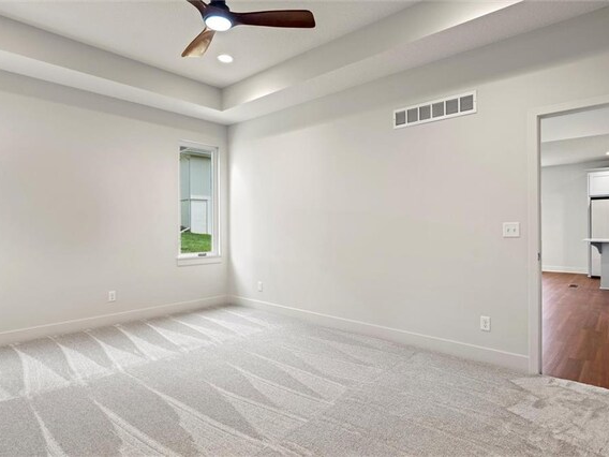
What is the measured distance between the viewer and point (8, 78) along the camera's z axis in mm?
3559

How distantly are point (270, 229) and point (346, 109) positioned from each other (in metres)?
1.88

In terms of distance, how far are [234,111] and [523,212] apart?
365 centimetres

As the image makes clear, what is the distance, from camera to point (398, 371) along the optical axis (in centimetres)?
293

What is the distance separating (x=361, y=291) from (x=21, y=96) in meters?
4.15

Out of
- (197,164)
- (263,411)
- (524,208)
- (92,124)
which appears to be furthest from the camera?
(197,164)

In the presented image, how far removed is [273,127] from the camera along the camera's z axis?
16.0 feet

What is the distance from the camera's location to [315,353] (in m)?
3.34

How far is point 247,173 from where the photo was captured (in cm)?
527

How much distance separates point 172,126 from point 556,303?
252 inches

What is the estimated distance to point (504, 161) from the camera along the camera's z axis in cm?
303

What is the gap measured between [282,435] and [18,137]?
3871 mm

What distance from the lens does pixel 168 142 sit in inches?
192

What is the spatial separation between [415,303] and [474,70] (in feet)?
7.34

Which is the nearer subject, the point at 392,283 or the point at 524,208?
the point at 524,208

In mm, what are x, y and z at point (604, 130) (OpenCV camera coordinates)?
(4548, -1490, 5393)

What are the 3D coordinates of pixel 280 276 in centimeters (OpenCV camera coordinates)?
(-33, 65, 481)

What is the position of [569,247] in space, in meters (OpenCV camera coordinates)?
(6.71, 0.47, 8.98)

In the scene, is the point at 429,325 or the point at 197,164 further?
the point at 197,164

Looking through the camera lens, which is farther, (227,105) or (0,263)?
(227,105)

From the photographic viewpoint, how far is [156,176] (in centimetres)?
474

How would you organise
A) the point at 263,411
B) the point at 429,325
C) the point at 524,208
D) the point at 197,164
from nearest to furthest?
1. the point at 263,411
2. the point at 524,208
3. the point at 429,325
4. the point at 197,164

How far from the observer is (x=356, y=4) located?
2979 millimetres
